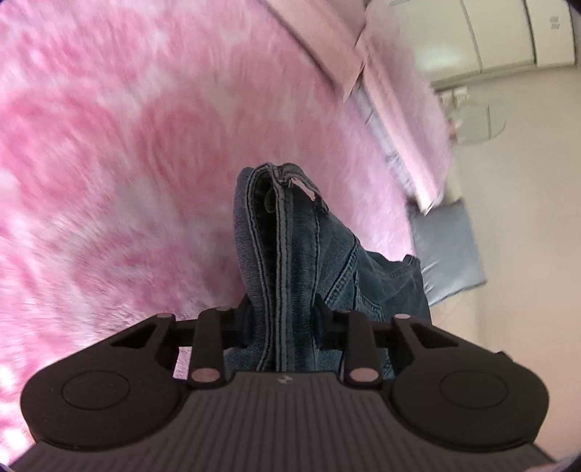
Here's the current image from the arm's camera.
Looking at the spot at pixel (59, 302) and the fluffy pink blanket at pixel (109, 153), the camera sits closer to the spot at pixel (59, 302).
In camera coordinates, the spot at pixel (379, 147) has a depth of 33.4 inches.
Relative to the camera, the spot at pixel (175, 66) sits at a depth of 8.5 inches.
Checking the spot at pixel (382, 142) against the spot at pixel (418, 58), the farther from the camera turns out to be the spot at pixel (418, 58).
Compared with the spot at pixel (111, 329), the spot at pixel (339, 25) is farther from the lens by 11.8 inches.
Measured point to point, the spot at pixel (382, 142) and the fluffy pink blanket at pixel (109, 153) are 33.6 inches apart.
